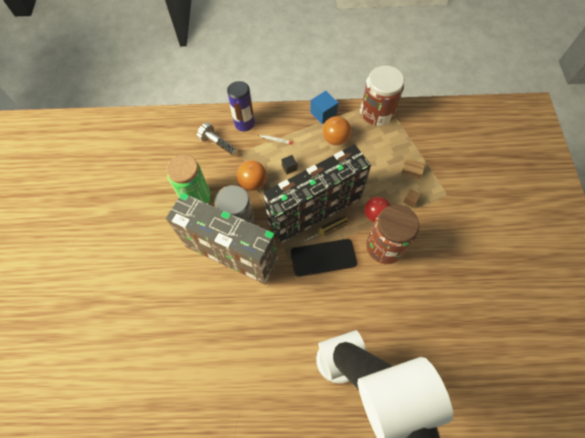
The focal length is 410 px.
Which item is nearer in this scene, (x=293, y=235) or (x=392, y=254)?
(x=392, y=254)

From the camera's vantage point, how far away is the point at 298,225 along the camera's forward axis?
0.908 m

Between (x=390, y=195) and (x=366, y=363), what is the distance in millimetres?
546

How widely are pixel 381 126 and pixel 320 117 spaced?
160 millimetres

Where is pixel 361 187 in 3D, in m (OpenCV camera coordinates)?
(0.153, -0.070, 0.923)

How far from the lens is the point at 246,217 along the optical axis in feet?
2.919

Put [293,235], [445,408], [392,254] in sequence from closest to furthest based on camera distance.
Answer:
[445,408], [392,254], [293,235]

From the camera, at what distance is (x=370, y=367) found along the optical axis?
0.494 metres

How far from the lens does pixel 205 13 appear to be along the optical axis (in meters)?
2.361

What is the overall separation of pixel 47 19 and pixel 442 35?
7.304 ft

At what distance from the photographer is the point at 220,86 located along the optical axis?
214.3cm

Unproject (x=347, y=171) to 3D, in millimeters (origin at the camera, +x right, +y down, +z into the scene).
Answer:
(111, -97, 839)

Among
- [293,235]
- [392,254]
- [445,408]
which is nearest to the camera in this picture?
[445,408]

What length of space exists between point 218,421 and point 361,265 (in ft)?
1.411

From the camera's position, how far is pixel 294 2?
2.387 m

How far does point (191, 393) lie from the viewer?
0.817 meters

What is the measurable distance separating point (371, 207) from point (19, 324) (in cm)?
79.8

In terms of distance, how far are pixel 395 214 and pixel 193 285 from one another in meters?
0.455

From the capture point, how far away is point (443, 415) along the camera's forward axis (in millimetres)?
394

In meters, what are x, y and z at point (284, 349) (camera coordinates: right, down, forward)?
(-0.016, 0.268, 0.849)

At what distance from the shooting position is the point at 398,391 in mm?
396
